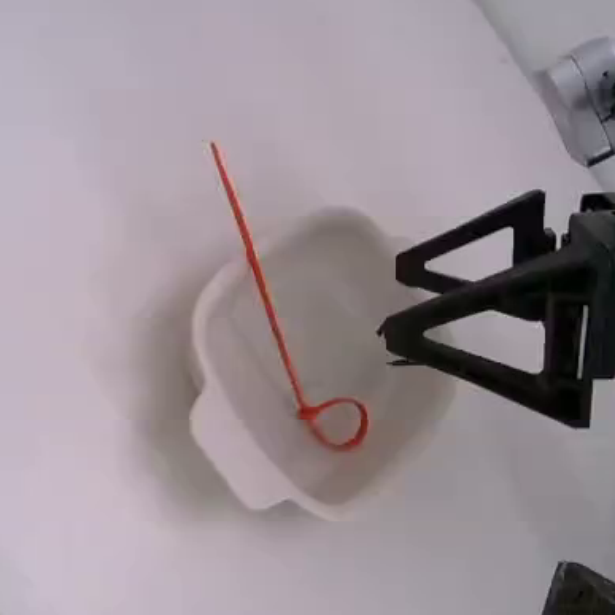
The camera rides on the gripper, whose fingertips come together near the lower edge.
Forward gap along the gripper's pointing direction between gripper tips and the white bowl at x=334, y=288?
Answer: 32.5 centimeters.
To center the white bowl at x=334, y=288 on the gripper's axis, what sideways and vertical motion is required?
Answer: Right 6.1 centimeters / down 5.7 centimeters.
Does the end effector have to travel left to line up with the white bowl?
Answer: No.
